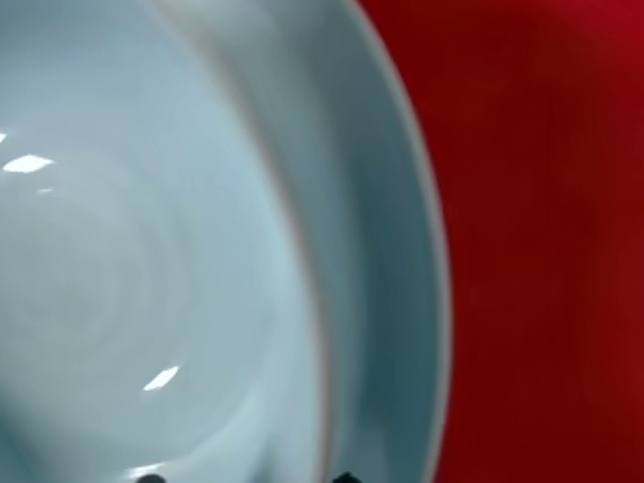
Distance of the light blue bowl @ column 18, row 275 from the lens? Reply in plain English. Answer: From where the picture was taken, the light blue bowl @ column 18, row 275 is about 13.0 cm away.
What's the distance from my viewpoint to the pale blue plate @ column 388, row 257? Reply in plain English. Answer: The range from the camera to the pale blue plate @ column 388, row 257 is 11.4 cm.
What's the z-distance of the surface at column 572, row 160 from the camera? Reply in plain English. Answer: As far as I can tell, the surface at column 572, row 160 is 10.9 cm from the camera.
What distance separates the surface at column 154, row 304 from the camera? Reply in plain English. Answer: The surface at column 154, row 304 is at a depth of 12.5 cm.
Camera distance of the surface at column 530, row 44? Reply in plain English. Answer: The depth of the surface at column 530, row 44 is 11.3 cm.
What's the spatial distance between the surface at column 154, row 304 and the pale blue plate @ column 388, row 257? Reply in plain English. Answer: Going straight from the surface at column 154, row 304 to the pale blue plate @ column 388, row 257 covers 4.7 cm.
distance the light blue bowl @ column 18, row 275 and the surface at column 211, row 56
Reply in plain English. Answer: The actual distance between the light blue bowl @ column 18, row 275 and the surface at column 211, row 56 is close to 6.2 cm.
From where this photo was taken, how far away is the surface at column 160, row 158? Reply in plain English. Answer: The camera is separated from the surface at column 160, row 158 by 12.1 cm.
